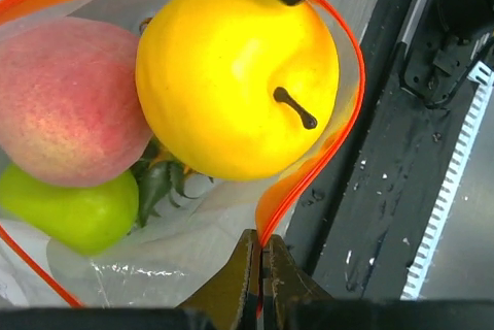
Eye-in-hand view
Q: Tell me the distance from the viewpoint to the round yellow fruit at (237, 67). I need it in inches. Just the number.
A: 5.3
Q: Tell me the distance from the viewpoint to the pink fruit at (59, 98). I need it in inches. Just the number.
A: 6.2
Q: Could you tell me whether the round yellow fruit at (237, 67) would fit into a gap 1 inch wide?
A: no
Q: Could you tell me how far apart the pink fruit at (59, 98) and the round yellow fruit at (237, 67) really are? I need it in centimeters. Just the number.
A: 7.6
